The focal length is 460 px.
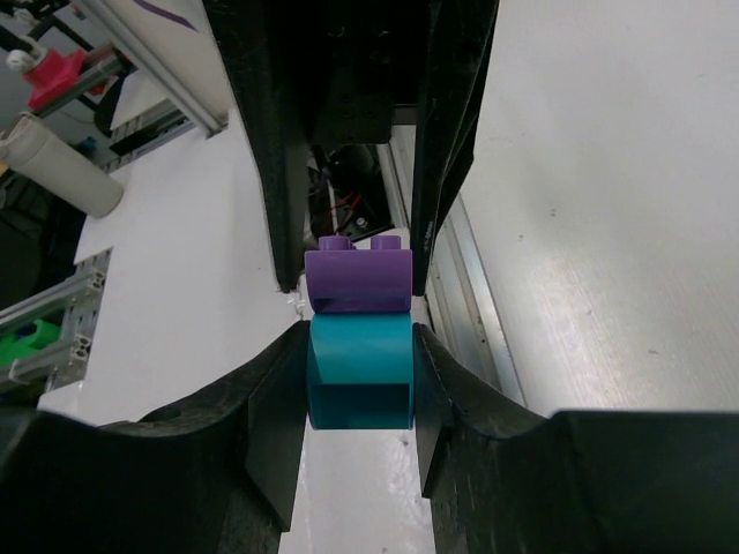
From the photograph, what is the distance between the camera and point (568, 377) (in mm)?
382

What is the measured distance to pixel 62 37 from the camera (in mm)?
1443

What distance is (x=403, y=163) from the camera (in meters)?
0.58

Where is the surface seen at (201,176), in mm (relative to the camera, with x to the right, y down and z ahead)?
(-300, -165, 760)

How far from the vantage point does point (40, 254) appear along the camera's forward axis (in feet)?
6.00

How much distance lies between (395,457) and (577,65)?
1.603 ft

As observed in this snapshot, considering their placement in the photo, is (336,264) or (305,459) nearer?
(336,264)

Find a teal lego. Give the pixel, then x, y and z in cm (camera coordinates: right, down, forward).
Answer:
(358, 387), at (-0.6, 3.3, 13.1)

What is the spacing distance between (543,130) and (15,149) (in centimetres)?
76.0

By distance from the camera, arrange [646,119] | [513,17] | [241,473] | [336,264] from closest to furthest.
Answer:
[241,473]
[336,264]
[646,119]
[513,17]

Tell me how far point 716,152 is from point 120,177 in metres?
0.95

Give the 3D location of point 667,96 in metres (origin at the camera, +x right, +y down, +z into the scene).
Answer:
(0.301, -0.185, 0.467)

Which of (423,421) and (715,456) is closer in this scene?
(715,456)

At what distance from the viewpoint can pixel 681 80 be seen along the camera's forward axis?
0.47 meters

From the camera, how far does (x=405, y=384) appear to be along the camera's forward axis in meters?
0.13

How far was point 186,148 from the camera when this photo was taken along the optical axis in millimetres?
825

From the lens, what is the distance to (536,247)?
450 millimetres

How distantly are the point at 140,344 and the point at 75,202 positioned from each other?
13.37 inches
